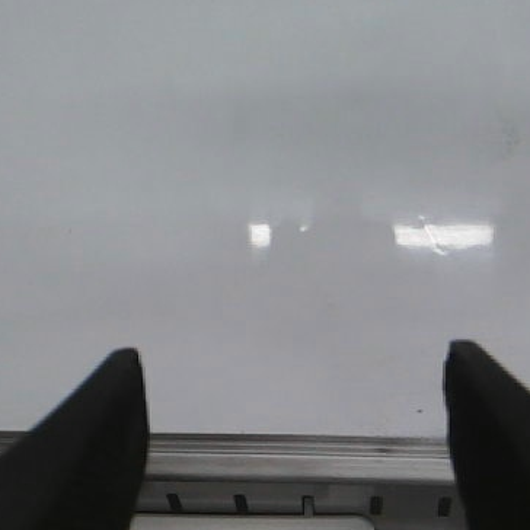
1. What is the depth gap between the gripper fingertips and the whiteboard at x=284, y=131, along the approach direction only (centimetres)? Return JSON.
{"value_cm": 19.9}
